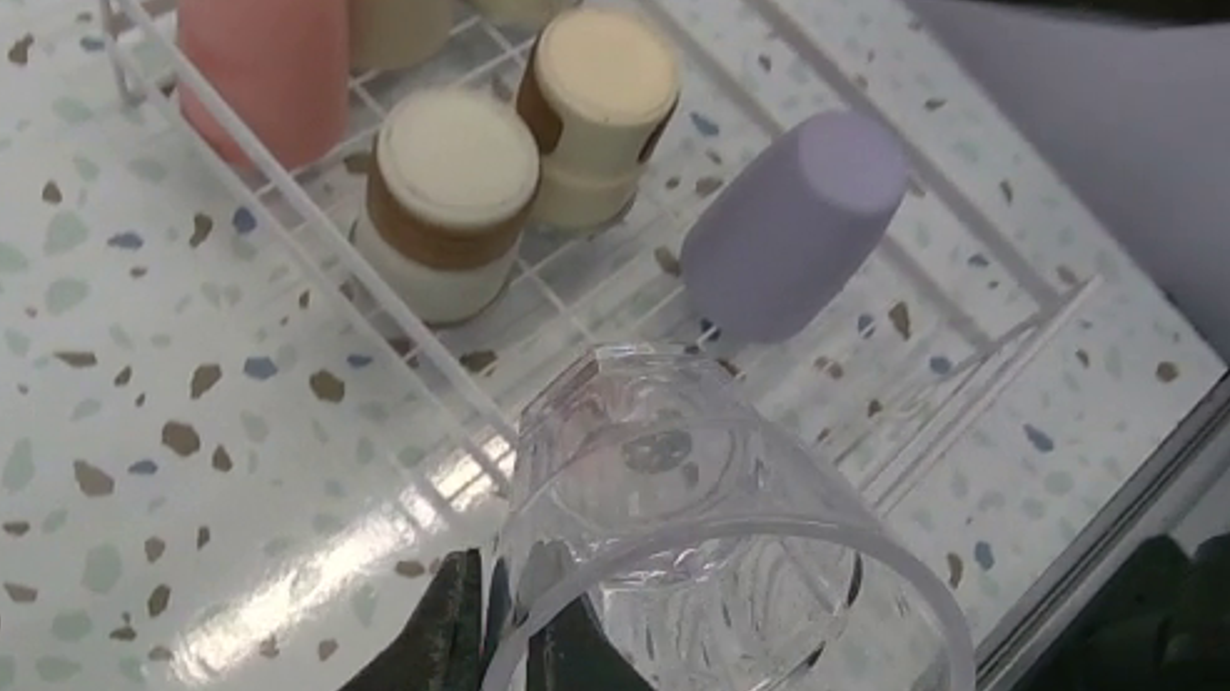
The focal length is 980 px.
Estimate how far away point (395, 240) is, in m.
0.392
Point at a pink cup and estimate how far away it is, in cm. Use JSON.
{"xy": [263, 8], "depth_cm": 36.9}
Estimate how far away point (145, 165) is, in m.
0.486
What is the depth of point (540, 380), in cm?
50.2
